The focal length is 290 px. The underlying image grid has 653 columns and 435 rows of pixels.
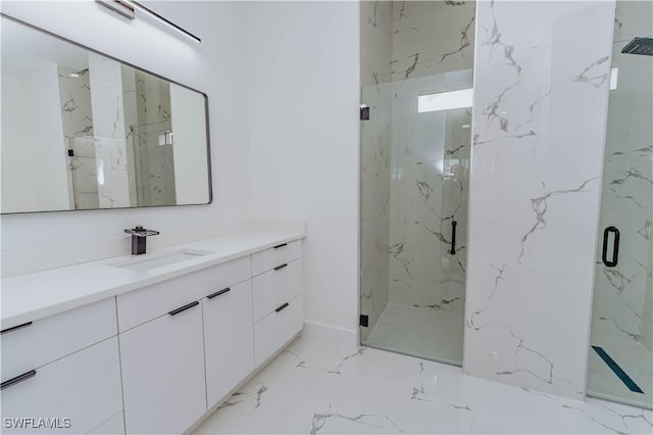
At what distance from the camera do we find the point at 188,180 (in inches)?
80.3

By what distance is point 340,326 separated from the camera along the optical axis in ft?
7.73

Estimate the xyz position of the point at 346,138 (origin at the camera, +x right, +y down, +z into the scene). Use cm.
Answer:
(15, -60, 221)

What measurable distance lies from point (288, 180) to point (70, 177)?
54.4 inches

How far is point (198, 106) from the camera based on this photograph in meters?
2.07

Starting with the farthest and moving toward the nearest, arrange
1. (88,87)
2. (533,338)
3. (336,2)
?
(336,2)
(533,338)
(88,87)

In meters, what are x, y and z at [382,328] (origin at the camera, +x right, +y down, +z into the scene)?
(0.50, 0.99, 2.59)

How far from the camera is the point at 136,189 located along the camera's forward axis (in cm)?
170

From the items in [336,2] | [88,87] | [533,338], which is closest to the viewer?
[88,87]

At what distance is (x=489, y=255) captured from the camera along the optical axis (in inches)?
73.2

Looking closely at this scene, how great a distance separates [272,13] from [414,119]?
1.50 metres

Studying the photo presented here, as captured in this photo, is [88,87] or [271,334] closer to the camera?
[88,87]

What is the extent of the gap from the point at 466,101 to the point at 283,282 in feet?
6.35

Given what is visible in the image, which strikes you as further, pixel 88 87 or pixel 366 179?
pixel 366 179

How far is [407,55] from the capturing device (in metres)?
3.07

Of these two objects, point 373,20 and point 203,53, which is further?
point 373,20

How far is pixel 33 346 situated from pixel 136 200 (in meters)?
0.98

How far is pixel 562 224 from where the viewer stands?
1687 millimetres

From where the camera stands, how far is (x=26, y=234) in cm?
127

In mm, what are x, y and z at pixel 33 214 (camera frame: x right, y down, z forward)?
(-1308, -11, 1295)

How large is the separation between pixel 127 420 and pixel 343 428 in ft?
3.31

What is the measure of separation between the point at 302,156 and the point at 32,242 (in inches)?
65.3

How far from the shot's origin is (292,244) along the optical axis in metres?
2.22
